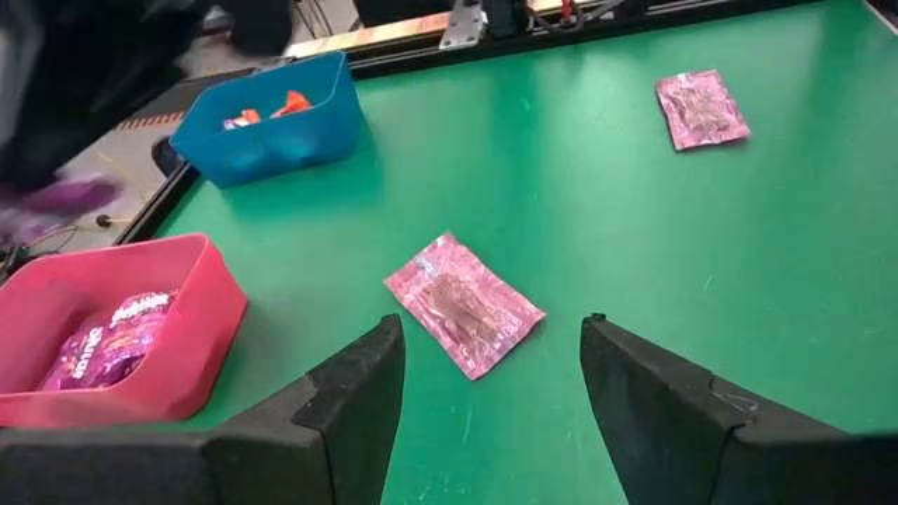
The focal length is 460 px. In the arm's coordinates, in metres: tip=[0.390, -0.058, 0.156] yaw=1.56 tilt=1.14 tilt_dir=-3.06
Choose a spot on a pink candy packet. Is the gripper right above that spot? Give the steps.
Pink candy packet: pixel (706, 121)
Where the gripper would land: below the picture
Offset right in the picture ≈ 0.174 m
Offset up in the picture ≈ 0.278 m
Picture right, in the arm's axes = (cos(yaw), sin(yaw)) = (cos(1.56), sin(1.56)) = (0.011, 1.000)
Picture up, in the arm's axes = (-sin(yaw), cos(yaw)) = (-1.000, 0.011)
Move = offset right × picture right + offset up × picture up = 0.174 × (0.011, 1.000) + 0.278 × (-1.000, 0.011) = (-0.276, 0.177) m
New position = tip + move = (0.390, -0.058) + (-0.276, 0.177) = (0.114, 0.119) m
Length of the move = √((-0.276)² + 0.177²) = 0.328 m
Lined up (within 0.02 m)? 0.328 ≥ 0.02, so no
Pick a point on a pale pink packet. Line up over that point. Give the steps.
Pale pink packet: pixel (472, 310)
Where the gripper would land: below the picture
Offset right in the picture ≈ -0.030 m
Offset up in the picture ≈ 0.128 m
Picture right, in the arm's axes = (cos(yaw), sin(yaw)) = (cos(1.56), sin(1.56)) = (0.011, 1.000)
Picture up, in the arm's axes = (-sin(yaw), cos(yaw)) = (-1.000, 0.011)
Move = offset right × picture right + offset up × picture up = -0.030 × (0.011, 1.000) + 0.128 × (-1.000, 0.011) = (-0.128, -0.029) m
New position = tip + move = (0.390, -0.058) + (-0.128, -0.029) = (0.262, -0.087) m
Length of the move = √((-0.128)² + (-0.029)²) = 0.131 m
Lined up already (within 0.02 m)? 0.131 ≥ 0.02, so no
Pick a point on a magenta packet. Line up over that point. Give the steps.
Magenta packet: pixel (104, 351)
Where the gripper would land: below the picture
Offset right in the picture ≈ -0.323 m
Offset up in the picture ≈ 0.133 m
Picture right, in the arm's axes = (cos(yaw), sin(yaw)) = (cos(1.56), sin(1.56)) = (0.011, 1.000)
Picture up, in the arm's axes = (-sin(yaw), cos(yaw)) = (-1.000, 0.011)
Move = offset right × picture right + offset up × picture up = -0.323 × (0.011, 1.000) + 0.133 × (-1.000, 0.011) = (-0.137, -0.322) m
New position = tip + move = (0.390, -0.058) + (-0.137, -0.322) = (0.253, -0.380) m
Length of the move = √((-0.137)² + (-0.322)²) = 0.350 m
Lined up already (within 0.02 m)? 0.350 ≥ 0.02, so no
